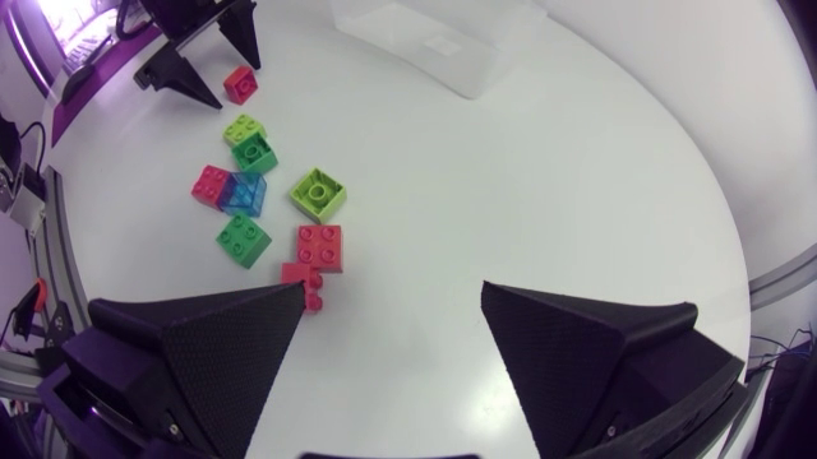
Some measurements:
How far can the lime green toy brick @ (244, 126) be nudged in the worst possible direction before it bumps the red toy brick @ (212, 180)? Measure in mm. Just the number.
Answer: 26
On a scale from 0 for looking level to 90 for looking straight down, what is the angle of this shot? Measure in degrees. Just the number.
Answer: 68
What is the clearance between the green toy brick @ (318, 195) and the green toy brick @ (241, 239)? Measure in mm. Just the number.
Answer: 33
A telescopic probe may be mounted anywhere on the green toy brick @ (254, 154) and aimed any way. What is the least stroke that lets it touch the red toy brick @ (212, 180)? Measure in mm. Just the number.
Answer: 11
